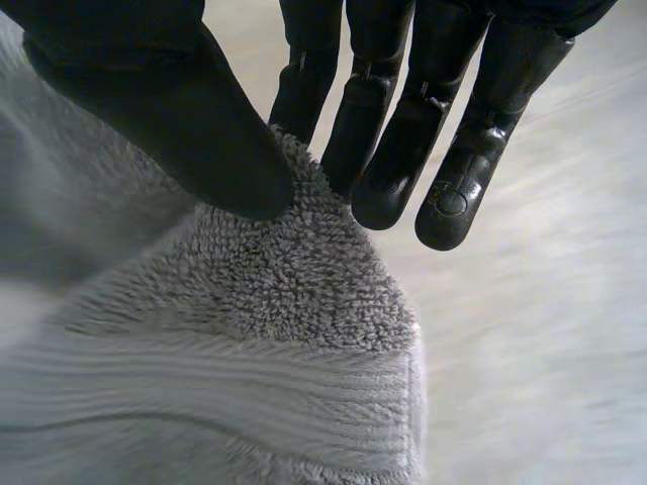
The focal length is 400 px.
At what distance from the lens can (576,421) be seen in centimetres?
59.5

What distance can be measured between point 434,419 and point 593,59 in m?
0.823

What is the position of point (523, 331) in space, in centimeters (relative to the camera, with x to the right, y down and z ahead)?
(32.5, 14.8, 63.2)

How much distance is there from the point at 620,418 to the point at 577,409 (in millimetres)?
69

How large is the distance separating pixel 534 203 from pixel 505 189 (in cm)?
5.6

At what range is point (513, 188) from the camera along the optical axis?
0.724 metres

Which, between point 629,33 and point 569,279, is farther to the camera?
point 629,33

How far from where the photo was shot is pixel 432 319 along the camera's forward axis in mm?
617

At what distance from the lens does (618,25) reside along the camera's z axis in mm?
885

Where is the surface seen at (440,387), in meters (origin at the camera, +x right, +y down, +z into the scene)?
(0.177, 0.218, 0.583)

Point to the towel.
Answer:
(273, 303)

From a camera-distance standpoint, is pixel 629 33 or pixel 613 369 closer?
pixel 613 369

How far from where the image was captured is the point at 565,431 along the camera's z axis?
1.926 ft

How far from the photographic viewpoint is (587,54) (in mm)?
851

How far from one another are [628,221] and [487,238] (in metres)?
0.288

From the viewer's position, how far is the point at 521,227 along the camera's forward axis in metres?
0.697

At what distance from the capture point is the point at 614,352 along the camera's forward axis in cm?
64.1
